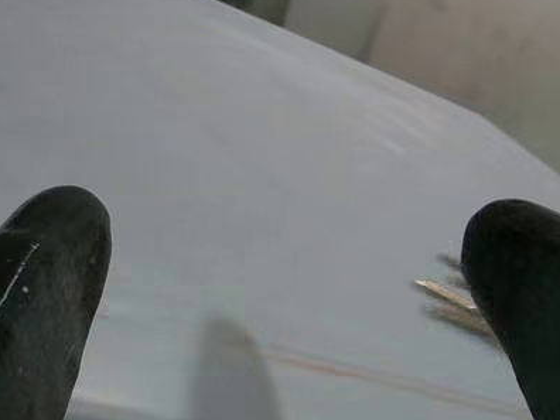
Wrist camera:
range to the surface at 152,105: 13.0in
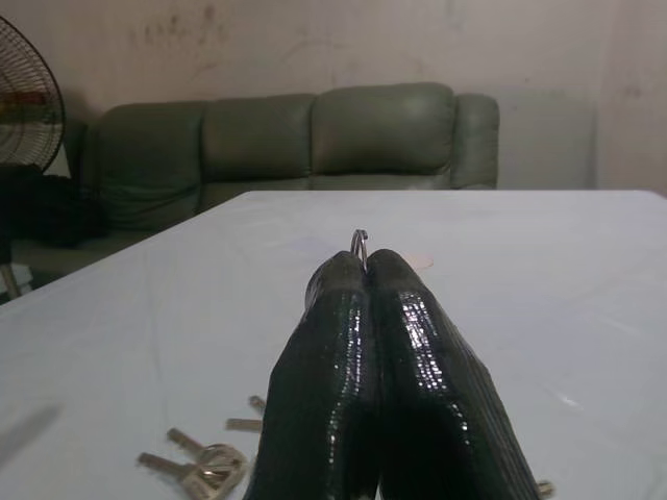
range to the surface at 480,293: 15.2in
